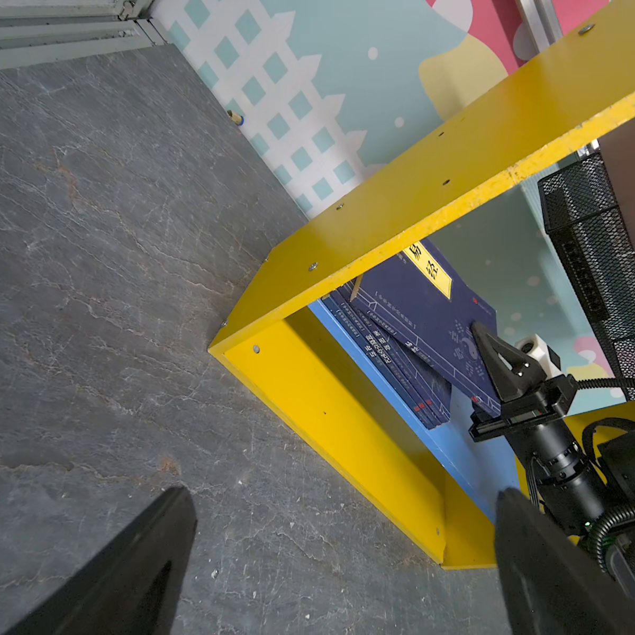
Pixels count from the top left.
Tell the distance of the fingers tips to the top navy book at pixel (426,307). In m, please. Just the number. 0.272
